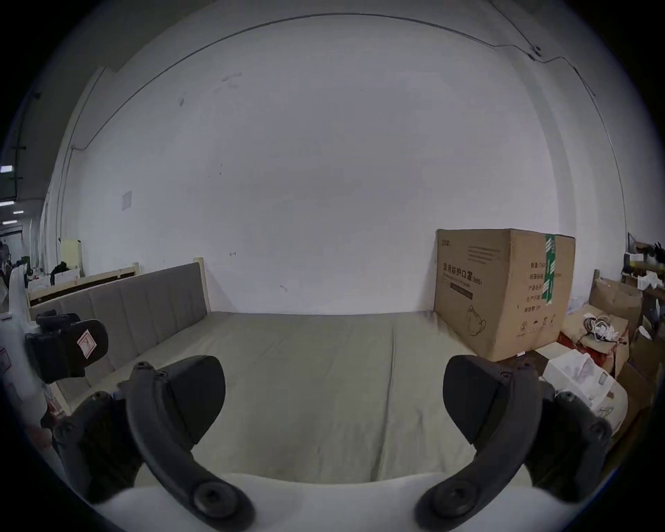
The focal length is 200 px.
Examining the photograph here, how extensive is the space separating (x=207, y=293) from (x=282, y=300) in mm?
572

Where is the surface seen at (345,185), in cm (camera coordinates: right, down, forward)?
(7.3, -45.5, 104.5)

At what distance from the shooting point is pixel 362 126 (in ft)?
3.21

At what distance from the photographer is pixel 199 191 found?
110.2cm

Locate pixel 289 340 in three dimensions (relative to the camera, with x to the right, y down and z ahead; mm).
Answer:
(-199, 342, 847)

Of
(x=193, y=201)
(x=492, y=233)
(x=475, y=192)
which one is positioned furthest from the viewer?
(x=193, y=201)

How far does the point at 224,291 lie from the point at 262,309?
293 millimetres

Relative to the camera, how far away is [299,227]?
3.605ft

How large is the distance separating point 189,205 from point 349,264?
1190 millimetres

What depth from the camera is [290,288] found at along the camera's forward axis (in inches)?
45.58

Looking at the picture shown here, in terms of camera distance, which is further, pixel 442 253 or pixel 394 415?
pixel 442 253

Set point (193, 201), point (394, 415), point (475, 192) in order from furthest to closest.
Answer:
point (193, 201) > point (475, 192) > point (394, 415)

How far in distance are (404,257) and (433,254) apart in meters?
0.18

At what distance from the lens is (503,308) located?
496mm

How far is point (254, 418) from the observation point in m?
0.40

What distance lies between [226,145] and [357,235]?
107.2cm

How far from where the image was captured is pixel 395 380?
548mm

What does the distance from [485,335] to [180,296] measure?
1.52 m

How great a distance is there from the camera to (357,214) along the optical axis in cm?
106.7

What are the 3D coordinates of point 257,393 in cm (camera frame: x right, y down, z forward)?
(-23.2, 39.3, 50.0)

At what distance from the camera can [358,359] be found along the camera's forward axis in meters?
0.69

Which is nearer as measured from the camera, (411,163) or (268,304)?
(411,163)

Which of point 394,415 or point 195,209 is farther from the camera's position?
point 195,209
